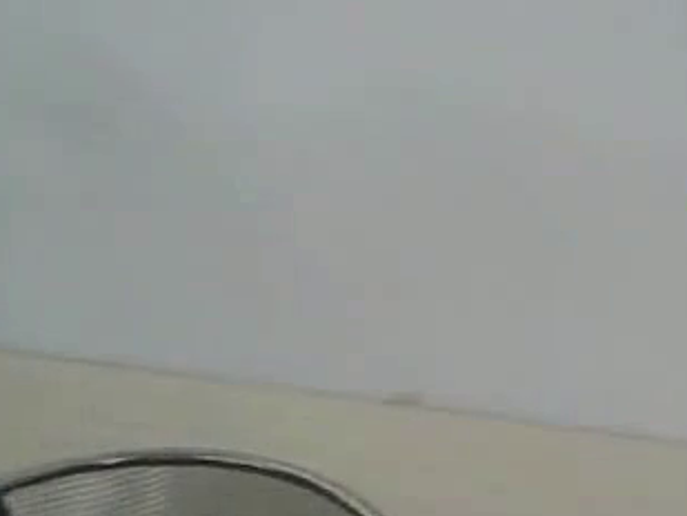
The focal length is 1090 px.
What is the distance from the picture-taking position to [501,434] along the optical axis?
1.909ft

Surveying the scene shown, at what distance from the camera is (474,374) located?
23.78 inches

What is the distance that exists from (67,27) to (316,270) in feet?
0.575

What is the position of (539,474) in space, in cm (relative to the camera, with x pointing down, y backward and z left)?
(11.0, -54.6, -9.9)

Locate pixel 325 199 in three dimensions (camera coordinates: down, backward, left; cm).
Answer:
(-3.1, -58.1, 0.9)

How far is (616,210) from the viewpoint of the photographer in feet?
1.747

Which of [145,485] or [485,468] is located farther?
[485,468]

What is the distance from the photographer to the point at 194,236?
616 millimetres

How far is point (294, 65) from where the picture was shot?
1.798ft

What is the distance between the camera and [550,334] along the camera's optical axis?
1.895ft

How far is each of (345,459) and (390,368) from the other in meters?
0.071

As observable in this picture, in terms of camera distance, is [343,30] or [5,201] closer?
[343,30]

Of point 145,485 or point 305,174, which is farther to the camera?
point 305,174

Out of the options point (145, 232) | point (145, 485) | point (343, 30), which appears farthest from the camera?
point (145, 232)

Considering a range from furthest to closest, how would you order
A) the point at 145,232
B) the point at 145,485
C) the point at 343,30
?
the point at 145,232
the point at 343,30
the point at 145,485

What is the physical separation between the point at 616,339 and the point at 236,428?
0.209m

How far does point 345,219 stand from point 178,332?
0.134 metres

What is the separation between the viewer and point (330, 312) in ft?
2.013

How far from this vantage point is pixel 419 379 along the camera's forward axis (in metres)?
0.616

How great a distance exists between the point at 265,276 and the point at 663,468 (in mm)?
238

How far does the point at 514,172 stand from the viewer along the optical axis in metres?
0.540

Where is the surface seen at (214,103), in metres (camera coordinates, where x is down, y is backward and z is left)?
(-0.079, -0.572, 0.065)

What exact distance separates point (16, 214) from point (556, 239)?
11.98 inches
